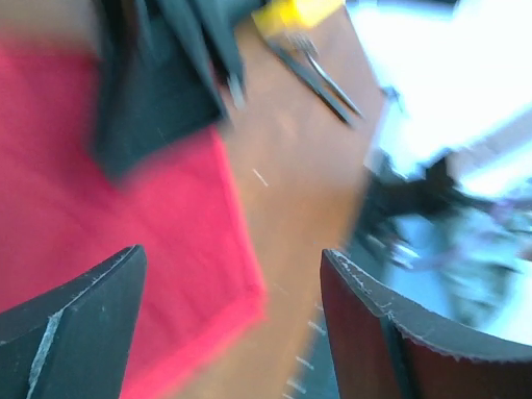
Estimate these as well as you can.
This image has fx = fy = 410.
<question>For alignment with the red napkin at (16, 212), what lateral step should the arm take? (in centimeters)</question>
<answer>12.5 centimetres left.</answer>
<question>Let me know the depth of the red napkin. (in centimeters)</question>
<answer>22.6 centimetres.</answer>
